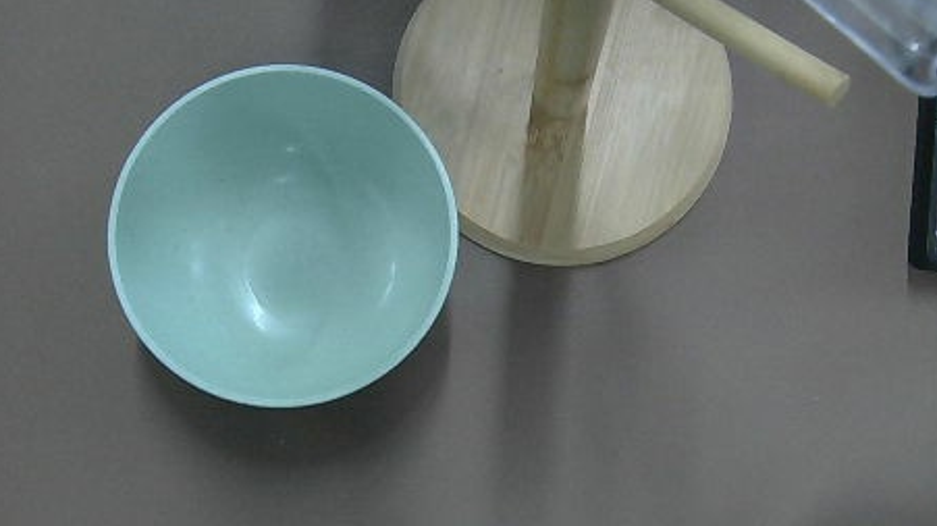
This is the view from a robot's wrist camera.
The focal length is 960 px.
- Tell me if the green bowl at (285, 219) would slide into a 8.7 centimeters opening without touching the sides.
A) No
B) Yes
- A
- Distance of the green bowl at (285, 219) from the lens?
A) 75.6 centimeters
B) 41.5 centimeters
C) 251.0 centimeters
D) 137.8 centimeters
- B
